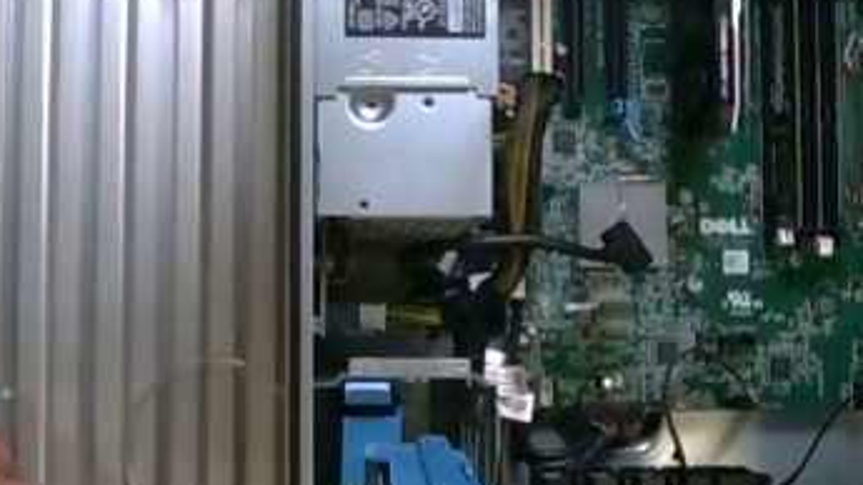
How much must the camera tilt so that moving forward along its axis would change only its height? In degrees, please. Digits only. 6
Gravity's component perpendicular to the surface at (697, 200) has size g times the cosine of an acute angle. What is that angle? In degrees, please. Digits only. 1
